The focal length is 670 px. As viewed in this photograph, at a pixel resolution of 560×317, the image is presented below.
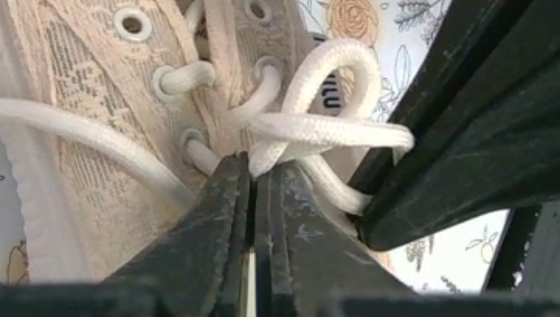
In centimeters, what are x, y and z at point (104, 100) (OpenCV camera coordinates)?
(-3.7, -1.2, 13.8)

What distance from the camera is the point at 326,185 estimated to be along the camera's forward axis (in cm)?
14.6

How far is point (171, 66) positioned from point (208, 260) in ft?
0.237

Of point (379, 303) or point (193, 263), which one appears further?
point (193, 263)

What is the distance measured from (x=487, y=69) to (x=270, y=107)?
49 mm

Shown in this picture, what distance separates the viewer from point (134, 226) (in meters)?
0.135

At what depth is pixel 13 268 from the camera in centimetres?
18.4

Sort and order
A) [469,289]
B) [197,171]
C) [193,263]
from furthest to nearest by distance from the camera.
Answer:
[469,289] → [197,171] → [193,263]

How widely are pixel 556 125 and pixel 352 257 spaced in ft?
0.230

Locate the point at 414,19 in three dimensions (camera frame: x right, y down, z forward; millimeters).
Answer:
(59, -61, 289)

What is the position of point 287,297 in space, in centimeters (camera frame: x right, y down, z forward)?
(0.1, 1.5, 7.5)

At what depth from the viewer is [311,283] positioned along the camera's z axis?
0.081 m

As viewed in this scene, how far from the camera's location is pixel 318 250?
92mm

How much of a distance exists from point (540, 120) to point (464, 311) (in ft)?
0.379

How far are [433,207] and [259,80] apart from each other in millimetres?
50

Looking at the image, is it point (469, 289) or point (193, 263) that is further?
point (469, 289)

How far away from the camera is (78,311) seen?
3.3cm

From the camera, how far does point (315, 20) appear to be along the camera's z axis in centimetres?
25.7

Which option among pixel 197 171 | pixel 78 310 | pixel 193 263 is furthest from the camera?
pixel 197 171

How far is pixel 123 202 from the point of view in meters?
0.135

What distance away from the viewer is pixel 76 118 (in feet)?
0.430

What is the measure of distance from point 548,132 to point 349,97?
1.65 inches

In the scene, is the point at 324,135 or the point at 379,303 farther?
the point at 324,135
